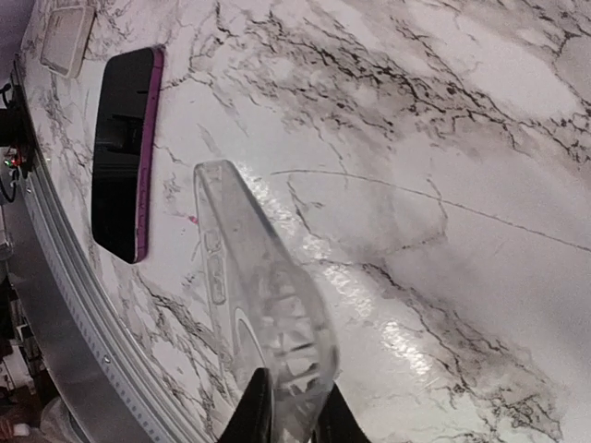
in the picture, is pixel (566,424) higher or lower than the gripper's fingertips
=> lower
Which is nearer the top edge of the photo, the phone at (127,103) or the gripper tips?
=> the phone at (127,103)
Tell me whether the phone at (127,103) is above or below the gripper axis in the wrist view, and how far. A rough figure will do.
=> 0.08 m up
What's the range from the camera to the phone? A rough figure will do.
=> around 0.18 m
